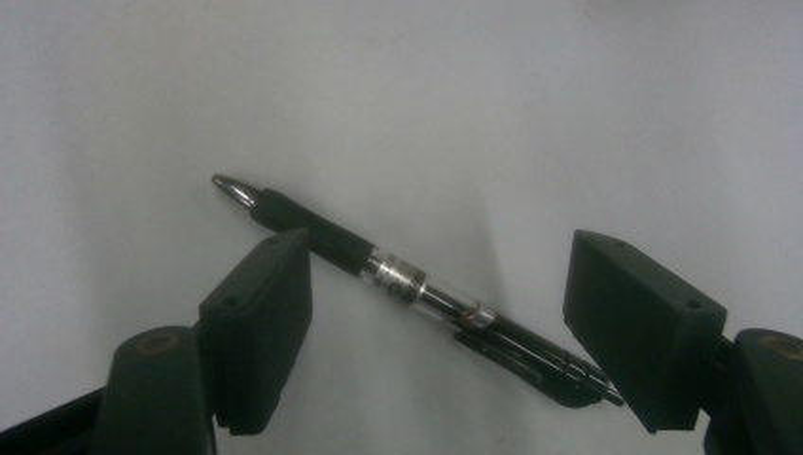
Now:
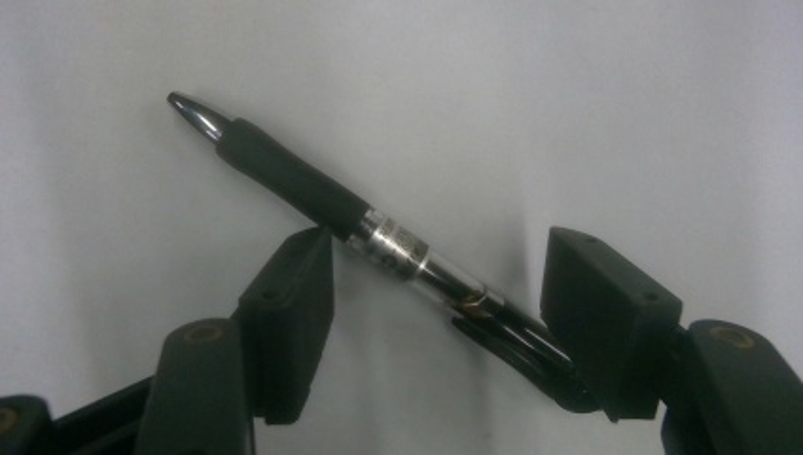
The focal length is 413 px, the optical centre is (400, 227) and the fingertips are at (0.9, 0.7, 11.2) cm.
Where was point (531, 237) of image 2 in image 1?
[513, 258]
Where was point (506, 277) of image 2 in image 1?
[495, 293]
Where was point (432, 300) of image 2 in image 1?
[434, 318]
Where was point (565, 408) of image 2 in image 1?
[566, 406]
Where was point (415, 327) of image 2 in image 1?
[422, 345]
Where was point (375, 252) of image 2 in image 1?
[382, 282]
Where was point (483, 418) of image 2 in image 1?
[482, 418]
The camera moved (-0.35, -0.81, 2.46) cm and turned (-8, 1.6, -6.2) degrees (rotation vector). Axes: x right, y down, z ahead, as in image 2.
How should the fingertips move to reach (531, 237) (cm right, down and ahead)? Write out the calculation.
Match in image 1: (513, 258)
Lens distortion: small
Without the rotation = (513, 258) rotated by (8, -1.6, 6.2) degrees = (500, 212)
Disparity in x = 500 − 531 = -31 px
Pixels from centre = 500 − 400 = 100 px
Depth = (focal length × move right − pixels from centre × move ahead) ÷ disparity = (413 × (-0.35) − 100 × 2.46) ÷ (-31) = (-144.55 − 246) ÷ (-31) = -390.55 ÷ (-31) = 12.6 cm
Right of the camera = (x − centre x) × depth ÷ focal length = (531 − 400) × 12.6 ÷ 413 = 4.0 cm
Down from the camera = (y − centre y) × depth ÷ focal length = (237 − 227) × 12.6 ÷ 413 = 0.3 cm
Offset = (right, down, depth) − fingertips = (4.0, 0.3, 12.6) − (0.9, 0.7, 11.2) = (3.1, -0.4, 1.4) cm
Between the fingers? maybe
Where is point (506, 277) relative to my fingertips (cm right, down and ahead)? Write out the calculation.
Match in image 1: (495, 293)
Lens distortion: small
Without the rotation = (495, 293) rotated by (8, -1.6, 6.2) degrees = (477, 244)
Disparity in y = 244 − 277 = -33 px
Pixels from centre = 244 − 227 = 17 px
Depth = (focal length × move down − pixels from centre × move ahead) ÷ disparity = (413 × (-0.81) − 17 × 2.46) ÷ (-33) = (-334.53 − 41.82) ÷ (-33) = -376.35 ÷ (-33) = 11.4 cm
Right of the camera = (x − centre x) × depth ÷ focal length = (506 − 400) × 11.4 ÷ 413 = 2.9 cm
Down from the camera = (y − centre y) × depth ÷ focal length = (277 − 227) × 11.4 ÷ 413 = 1.4 cm
Offset = (right, down, depth) − fingertips = (2.9, 1.4, 11.4) − (0.9, 0.7, 11.2) = (2.0, 0.7, 0.2) cm
Between the fingers? maybe
